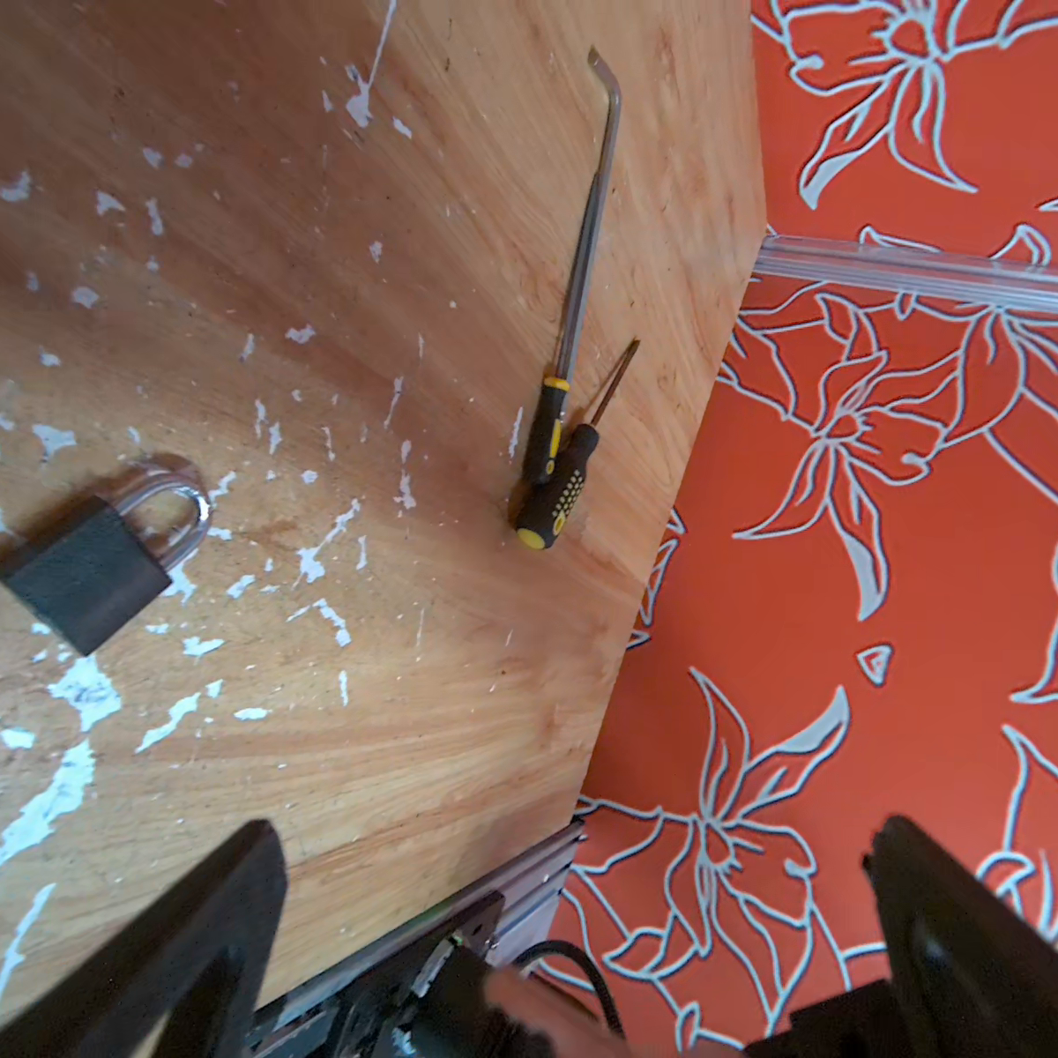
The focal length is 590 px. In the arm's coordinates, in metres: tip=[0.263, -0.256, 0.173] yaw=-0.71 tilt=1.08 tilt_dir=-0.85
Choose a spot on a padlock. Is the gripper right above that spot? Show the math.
Padlock: pixel (85, 575)
Where the gripper would land: (53, 558)
Offset right in the image ≈ 0.004 m
Offset up in the image ≈ -0.007 m
Image right, in the arm's axes = (cos(yaw), sin(yaw)) = (cos(-0.71), sin(-0.71)) = (0.758, -0.652)
Image up, in the arm's axes = (-sin(yaw), cos(yaw)) = (0.652, 0.758)
Move = offset right * image right + offset up * image up = 0.004 * (0.758, -0.652) + (-0.007) * (0.652, 0.758) = (-0.002, -0.008) m
New position = tip + move = (0.263, -0.256) + (-0.002, -0.008) = (0.261, -0.264) m
Length of the move = sqrt((-0.002)^2 + (-0.008)^2) = 0.008 m
Lined up (within 0.02 m)? 0.008 < 0.02, so yes
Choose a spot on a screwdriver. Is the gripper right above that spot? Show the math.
Screwdriver: pixel (544, 512)
Where the gripper would land: (53, 558)
Offset right in the image ≈ 0.215 m
Offset up in the image ≈ -0.108 m, ignoring height (the point only appears above the landing spot because of the viewpoint)
Image right, in the arm's axes = (cos(yaw), sin(yaw)) = (cos(-0.71), sin(-0.71)) = (0.758, -0.652)
Image up, in the arm's axes = (-sin(yaw), cos(yaw)) = (0.652, 0.758)
Move = offset right * image right + offset up * image up = 0.215 * (0.758, -0.652) + (-0.108) * (0.652, 0.758) = (0.093, -0.222) m
New position = tip + move = (0.263, -0.256) + (0.093, -0.222) = (0.356, -0.478) m
Length of the move = sqrt(0.093^2 + (-0.222)^2) = 0.241 m
Lined up (within 0.02 m)? 0.241 >= 0.02, so no
